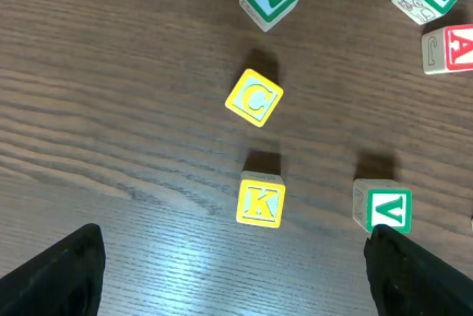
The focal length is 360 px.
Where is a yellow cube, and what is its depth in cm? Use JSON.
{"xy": [257, 93], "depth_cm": 23.5}
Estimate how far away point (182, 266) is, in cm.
27.4
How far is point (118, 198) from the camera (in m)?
0.272
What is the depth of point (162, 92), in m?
0.268
